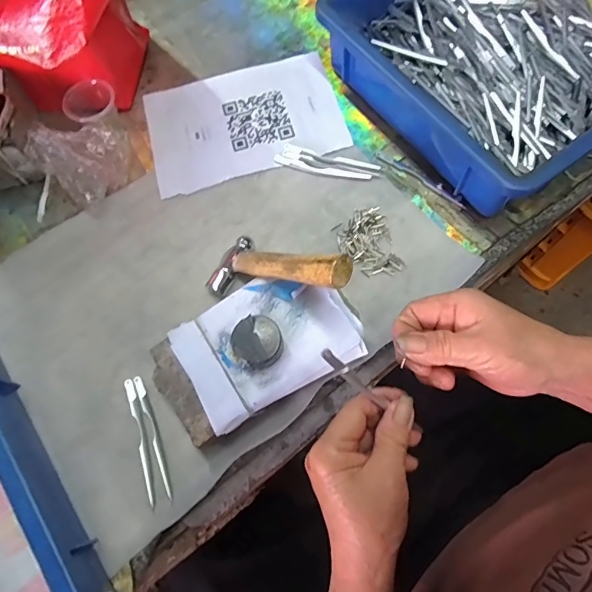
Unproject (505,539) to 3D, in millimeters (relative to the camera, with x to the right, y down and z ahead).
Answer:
(136, 158, 278)

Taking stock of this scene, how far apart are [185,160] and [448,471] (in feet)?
1.443

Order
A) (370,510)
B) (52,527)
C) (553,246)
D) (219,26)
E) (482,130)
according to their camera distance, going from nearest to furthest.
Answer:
1. (370,510)
2. (52,527)
3. (482,130)
4. (219,26)
5. (553,246)

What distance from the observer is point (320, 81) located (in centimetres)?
47.7

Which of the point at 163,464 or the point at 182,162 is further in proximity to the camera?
the point at 182,162

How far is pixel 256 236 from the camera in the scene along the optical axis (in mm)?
417

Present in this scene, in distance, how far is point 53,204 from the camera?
441 millimetres

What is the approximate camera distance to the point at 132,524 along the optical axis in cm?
33.0

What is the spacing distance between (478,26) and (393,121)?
143 mm

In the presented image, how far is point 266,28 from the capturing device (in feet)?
1.690

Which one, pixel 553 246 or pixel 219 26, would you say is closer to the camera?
pixel 219 26

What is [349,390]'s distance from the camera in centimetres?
37.2

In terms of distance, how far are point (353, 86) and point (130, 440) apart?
0.420m

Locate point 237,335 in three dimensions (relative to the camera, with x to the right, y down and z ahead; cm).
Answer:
(-4.5, 3.0, 32.6)

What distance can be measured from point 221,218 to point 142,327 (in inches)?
5.17

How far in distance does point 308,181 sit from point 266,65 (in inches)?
6.37

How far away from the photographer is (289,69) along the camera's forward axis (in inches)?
19.15

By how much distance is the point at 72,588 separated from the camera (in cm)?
26.0

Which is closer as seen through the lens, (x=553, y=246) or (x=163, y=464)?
(x=163, y=464)

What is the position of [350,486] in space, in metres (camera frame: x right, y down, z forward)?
(0.033, 0.115, 0.256)

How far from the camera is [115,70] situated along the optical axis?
0.446 meters

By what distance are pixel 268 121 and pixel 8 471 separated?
0.392 meters

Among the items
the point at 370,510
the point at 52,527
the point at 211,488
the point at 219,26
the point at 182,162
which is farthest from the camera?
the point at 219,26
